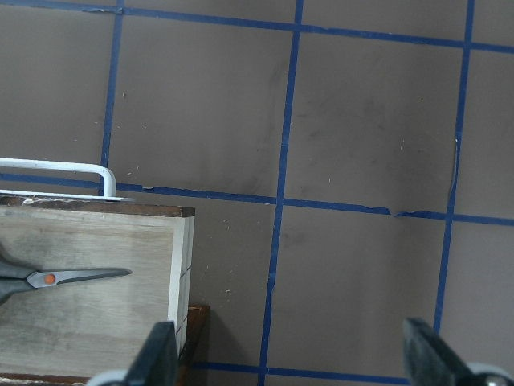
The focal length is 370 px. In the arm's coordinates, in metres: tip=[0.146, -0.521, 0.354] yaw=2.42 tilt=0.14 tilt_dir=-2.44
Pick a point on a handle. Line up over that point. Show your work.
Handle: pixel (8, 162)
Spot straight below the gripper: (265, 245)
Offset right in the image: about -0.254 m
Offset up in the image: about 0.101 m
Image right, in the arm's axes = (cos(yaw), sin(yaw)) = (cos(2.42), sin(2.42)) = (-0.751, 0.661)
Image up, in the arm's axes = (-sin(yaw), cos(yaw)) = (-0.661, -0.751)
Move = offset right * image right + offset up * image up = -0.254 * (-0.751, 0.661) + 0.101 * (-0.661, -0.751) = (0.124, -0.244) m
New position = tip + move = (0.146, -0.521) + (0.124, -0.244) = (0.270, -0.765) m
Length of the move = sqrt(0.124^2 + (-0.244)^2) = 0.274 m
Lined up already (within 0.02 m)? 0.274 >= 0.02, so no
